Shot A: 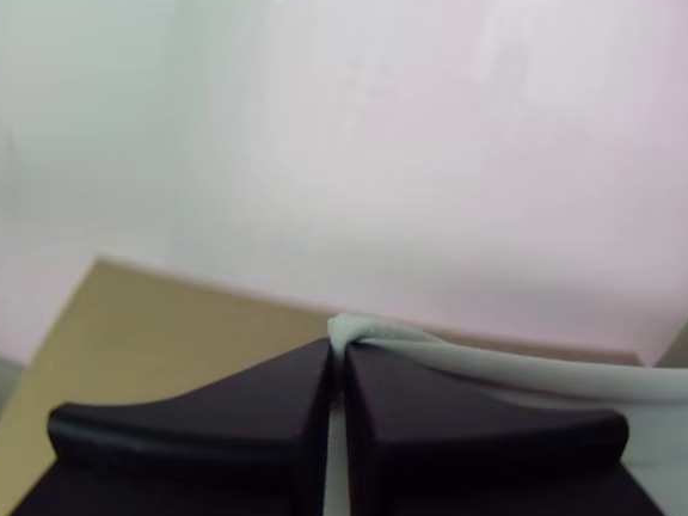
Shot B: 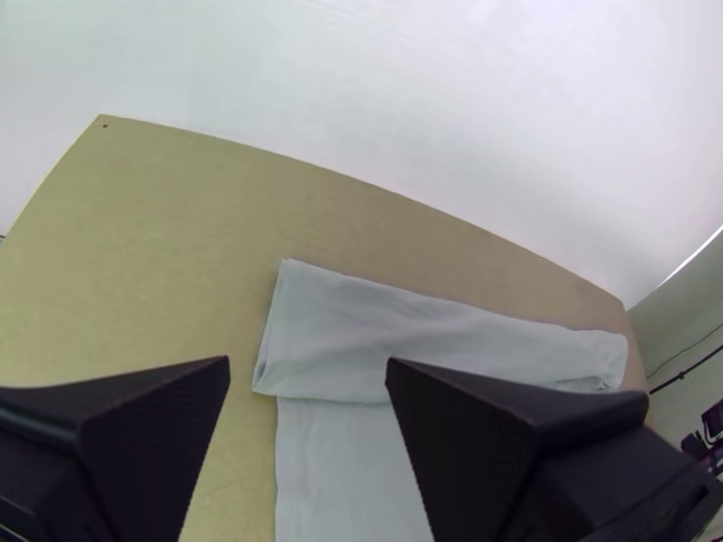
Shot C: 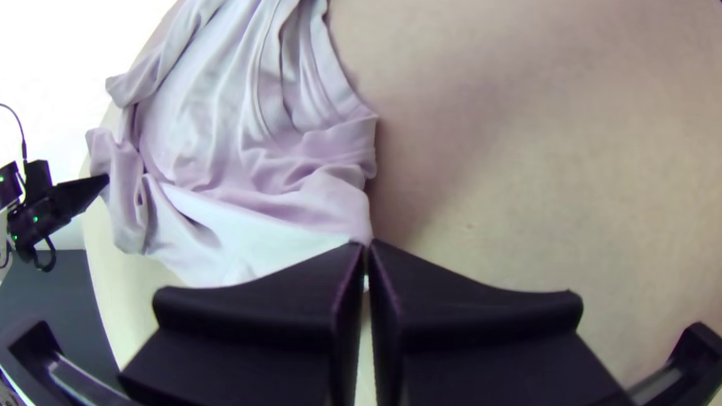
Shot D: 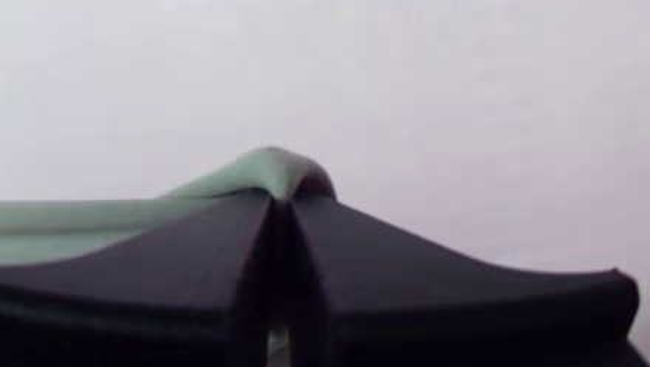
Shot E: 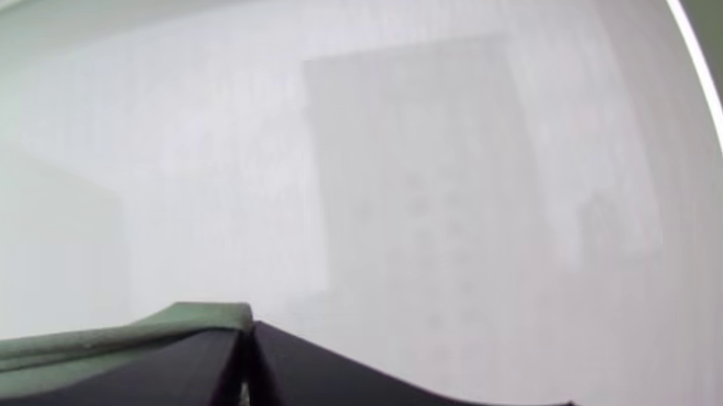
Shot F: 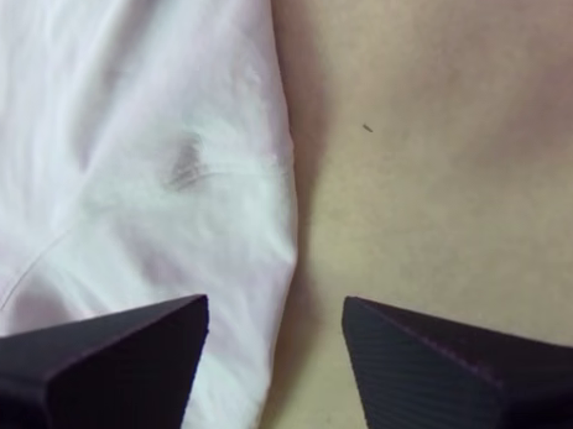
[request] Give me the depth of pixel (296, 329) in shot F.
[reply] approx. 172 mm
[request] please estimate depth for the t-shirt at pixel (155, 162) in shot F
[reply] approx. 153 mm
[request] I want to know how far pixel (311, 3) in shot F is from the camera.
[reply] approx. 118 mm
